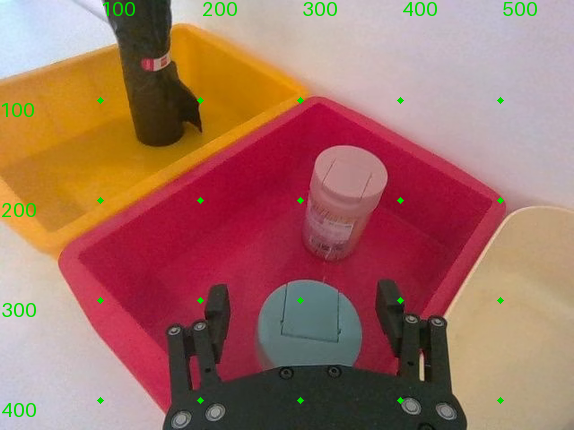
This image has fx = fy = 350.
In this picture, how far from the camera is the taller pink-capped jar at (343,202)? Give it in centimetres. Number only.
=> 22.7
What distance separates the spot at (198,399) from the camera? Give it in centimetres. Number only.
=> 10.6
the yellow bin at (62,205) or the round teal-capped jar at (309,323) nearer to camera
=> round teal-capped jar
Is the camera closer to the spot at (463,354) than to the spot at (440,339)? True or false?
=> false
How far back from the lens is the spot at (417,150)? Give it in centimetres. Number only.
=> 28.3
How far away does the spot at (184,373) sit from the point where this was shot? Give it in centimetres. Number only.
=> 13.2
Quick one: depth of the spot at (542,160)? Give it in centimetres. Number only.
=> 24.8
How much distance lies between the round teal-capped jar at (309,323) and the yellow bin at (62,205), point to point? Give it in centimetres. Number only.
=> 24.8
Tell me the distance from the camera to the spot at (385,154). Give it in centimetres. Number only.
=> 29.4
